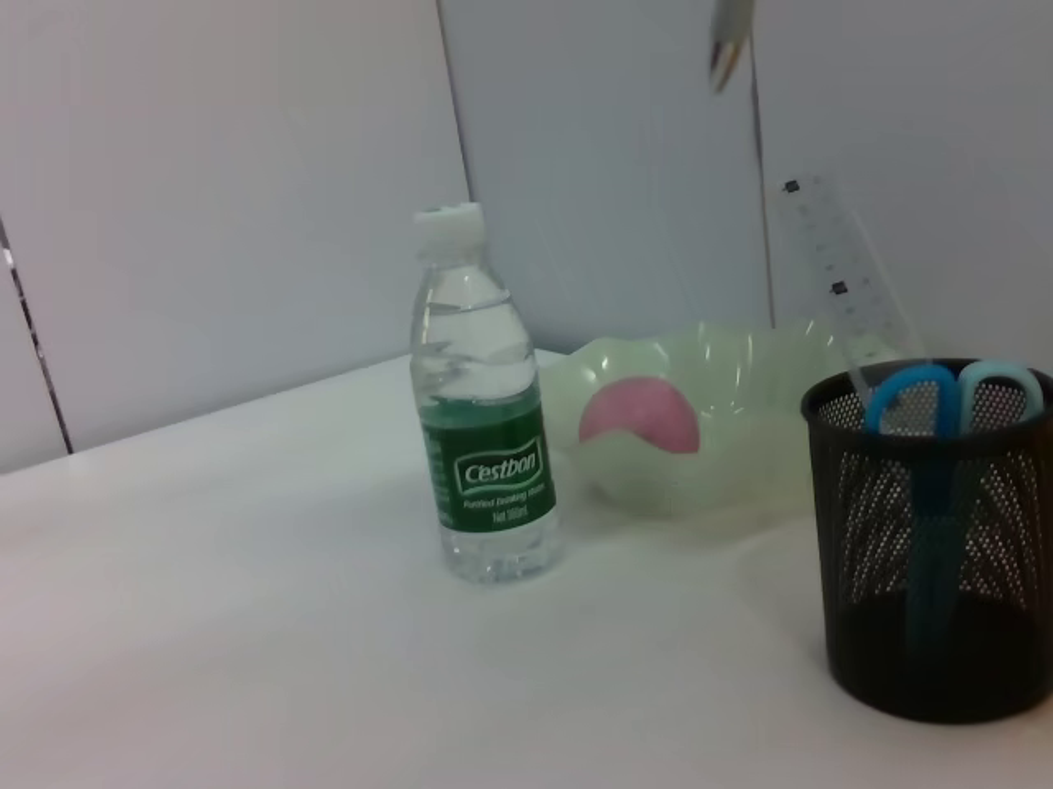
Edge to edge, how wide is the bottle (mm)?
Answer: 58
how long the bottle is (mm)?
Answer: 176
